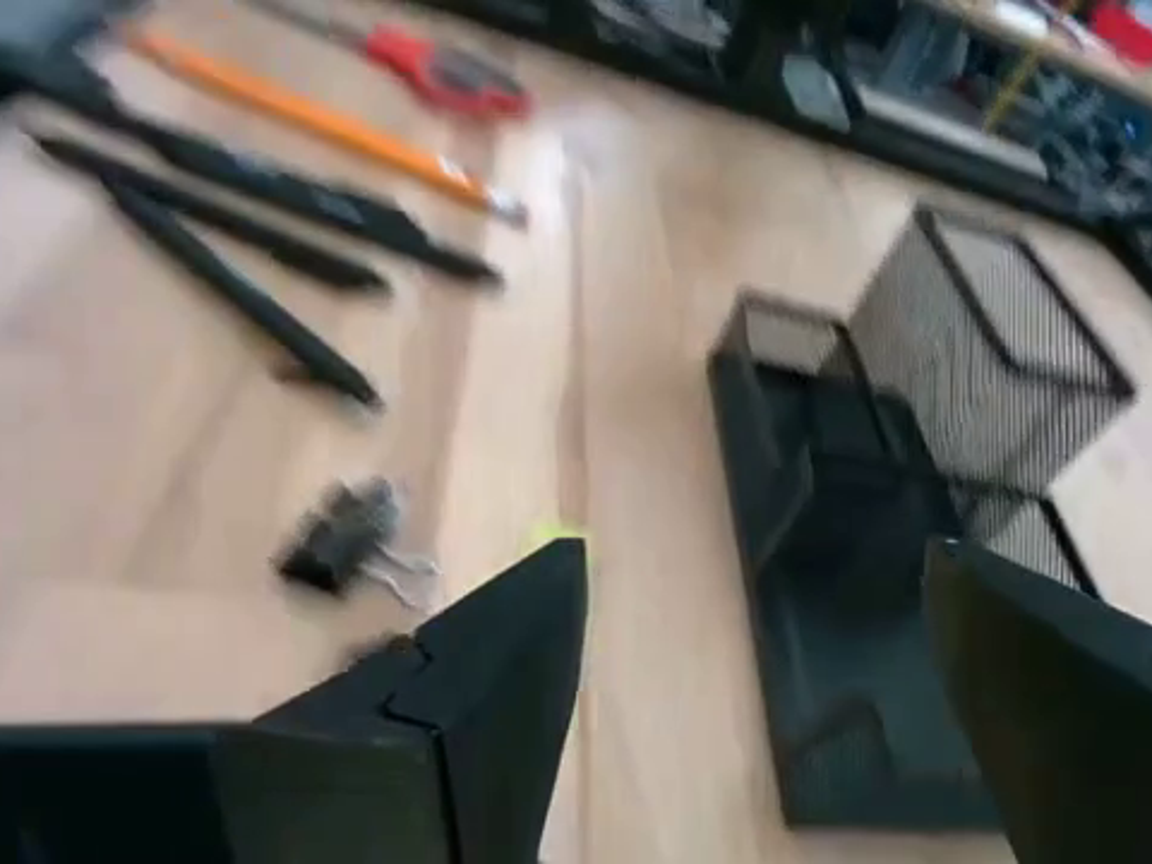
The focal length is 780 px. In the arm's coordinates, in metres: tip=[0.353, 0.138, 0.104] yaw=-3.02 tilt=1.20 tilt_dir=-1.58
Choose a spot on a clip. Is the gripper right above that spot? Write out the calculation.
Clip: pixel (349, 541)
Spot straight below the gripper: (557, 858)
Gap right in the picture ≈ -0.070 m
Gap up in the picture ≈ 0.068 m
Picture right, in the arm's axes = (cos(yaw), sin(yaw)) = (cos(-3.02), sin(-3.02)) = (-0.993, -0.121)
Picture up, in the arm's axes = (-sin(yaw), cos(yaw)) = (0.121, -0.993)
Move = gap right × picture right + gap up × picture up = -0.070 × (-0.993, -0.121) + 0.068 × (0.121, -0.993) = (0.078, -0.059) m
Target = tip + move = (0.353, 0.138) + (0.078, -0.059) = (0.431, 0.079) m
Length of the move = √(0.078² + (-0.059)²) = 0.098 m
Lined up (within 0.02 m)? 0.098 ≥ 0.02, so no
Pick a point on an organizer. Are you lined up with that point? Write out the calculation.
Organizer: pixel (891, 481)
Spot straight below the gripper: (557, 858)
Gap right in the picture ≈ 0.092 m
Gap up in the picture ≈ 0.117 m
Picture right, in the arm's axes = (cos(yaw), sin(yaw)) = (cos(-3.02), sin(-3.02)) = (-0.993, -0.121)
Picture up, in the arm's axes = (-sin(yaw), cos(yaw)) = (0.121, -0.993)
Move = gap right × picture right + gap up × picture up = 0.092 × (-0.993, -0.121) + 0.117 × (0.121, -0.993) = (-0.077, -0.127) m
Target = tip + move = (0.353, 0.138) + (-0.077, -0.127) = (0.276, 0.011) m
Length of the move = √((-0.077)² + (-0.127)²) = 0.149 m
Lined up (within 0.02 m)? 0.149 ≥ 0.02, so no
